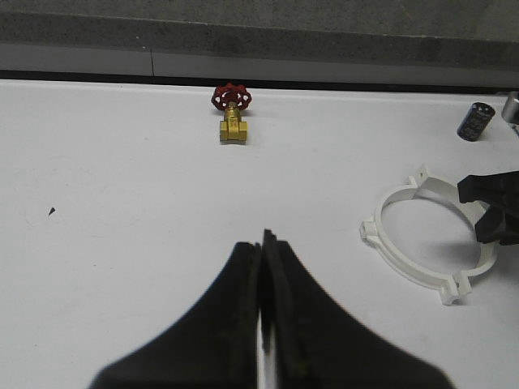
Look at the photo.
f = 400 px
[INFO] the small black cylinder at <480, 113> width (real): 2.8 cm.
